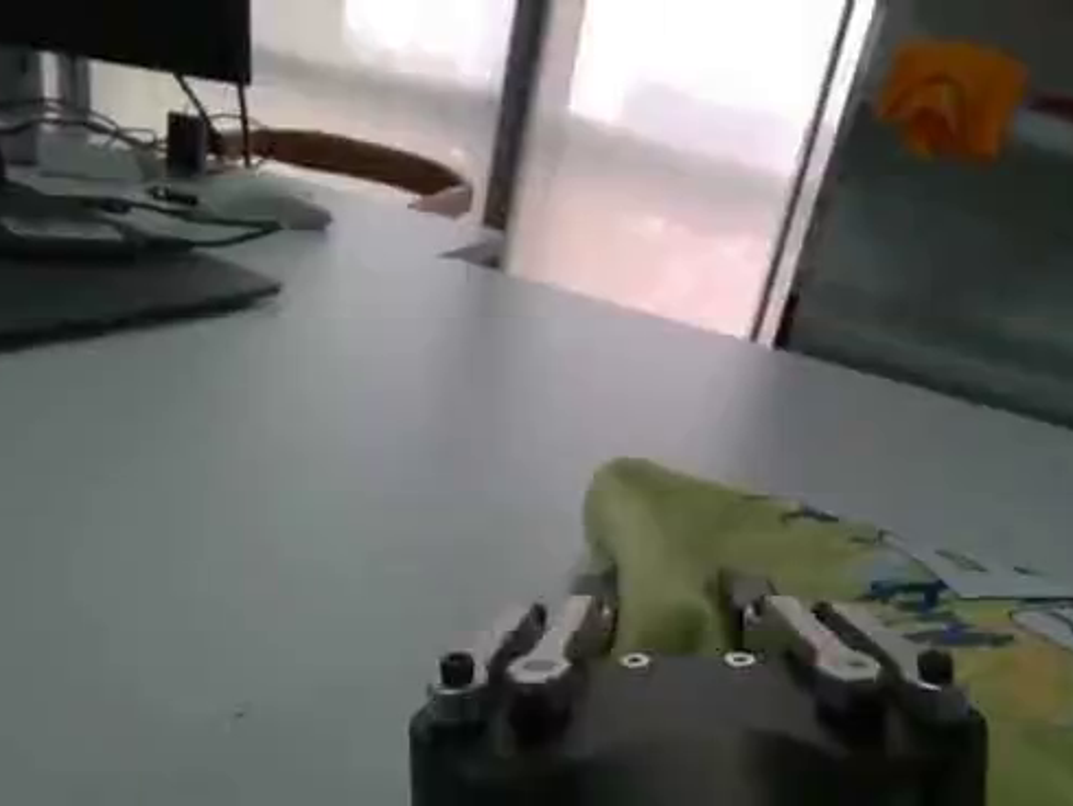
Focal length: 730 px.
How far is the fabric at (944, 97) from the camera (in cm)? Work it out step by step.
True size ≈ 17.7 cm
Edge pixels: (889, 75), (1007, 122)
Size in the image = √((1007 - 889)² + (122 - 75)²) = 127 px
Distance from the camera = focal length · true size / size in the image = 730 · 17.7 / 127 = 101.7 cm
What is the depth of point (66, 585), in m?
0.19
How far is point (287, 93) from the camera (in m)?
1.81
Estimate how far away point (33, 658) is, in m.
0.17
